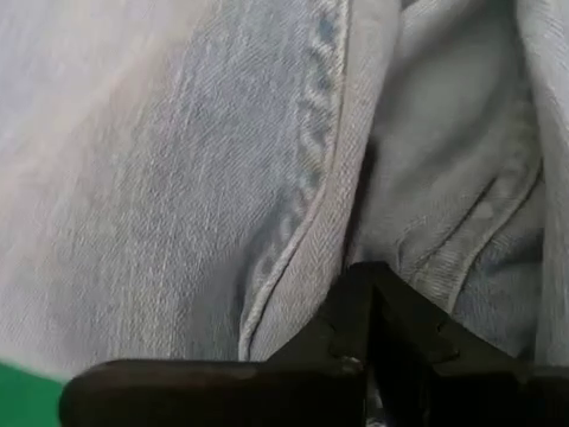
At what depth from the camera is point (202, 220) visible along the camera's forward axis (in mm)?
114

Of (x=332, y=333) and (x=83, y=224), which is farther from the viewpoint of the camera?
(x=83, y=224)

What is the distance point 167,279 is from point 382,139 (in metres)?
0.07

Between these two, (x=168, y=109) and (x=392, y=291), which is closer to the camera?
(x=392, y=291)

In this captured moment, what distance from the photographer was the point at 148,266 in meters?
0.12

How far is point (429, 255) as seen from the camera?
102mm

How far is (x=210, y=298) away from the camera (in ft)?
0.37

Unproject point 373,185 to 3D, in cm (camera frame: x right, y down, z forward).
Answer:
(2.5, -0.8, 10.6)

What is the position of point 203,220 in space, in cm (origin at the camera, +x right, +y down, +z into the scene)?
(-2.3, 0.2, 11.4)

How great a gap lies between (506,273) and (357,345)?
2.39 inches

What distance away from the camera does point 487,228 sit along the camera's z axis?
98 mm

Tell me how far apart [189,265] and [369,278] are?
5.3 cm

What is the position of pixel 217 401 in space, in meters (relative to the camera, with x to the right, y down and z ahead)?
(-0.006, 0.018, 0.036)

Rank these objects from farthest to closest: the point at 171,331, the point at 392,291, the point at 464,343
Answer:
1. the point at 171,331
2. the point at 392,291
3. the point at 464,343

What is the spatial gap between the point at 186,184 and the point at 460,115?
0.08 m

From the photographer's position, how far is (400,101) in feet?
0.35

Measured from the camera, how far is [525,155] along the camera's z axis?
98 millimetres

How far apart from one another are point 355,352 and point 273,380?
2.8 cm

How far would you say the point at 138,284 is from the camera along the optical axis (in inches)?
4.60

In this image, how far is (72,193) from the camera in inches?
4.88

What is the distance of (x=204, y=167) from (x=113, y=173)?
2.9 cm

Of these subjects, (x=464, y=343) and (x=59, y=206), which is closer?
(x=464, y=343)

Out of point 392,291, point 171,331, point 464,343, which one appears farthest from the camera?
point 171,331
